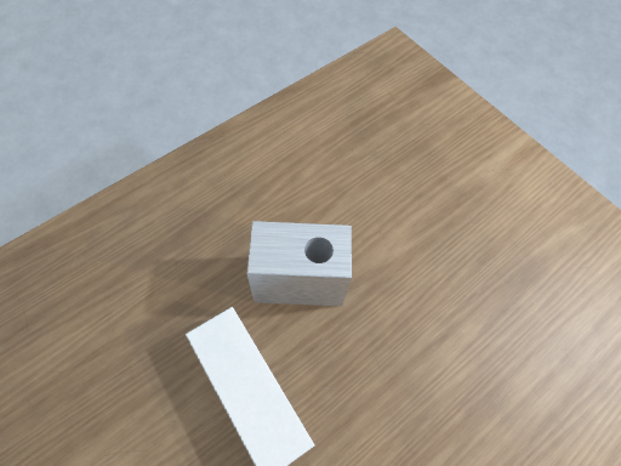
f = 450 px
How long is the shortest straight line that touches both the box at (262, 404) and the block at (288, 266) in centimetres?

1.9

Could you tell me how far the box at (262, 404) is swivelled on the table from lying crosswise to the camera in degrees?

57

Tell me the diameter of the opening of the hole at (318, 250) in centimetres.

2.1

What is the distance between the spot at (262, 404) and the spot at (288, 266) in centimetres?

10.0

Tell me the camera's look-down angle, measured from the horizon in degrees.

63

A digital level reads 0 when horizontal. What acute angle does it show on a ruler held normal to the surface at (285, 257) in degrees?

90

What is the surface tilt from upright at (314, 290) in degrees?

0

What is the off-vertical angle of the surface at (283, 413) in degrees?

90

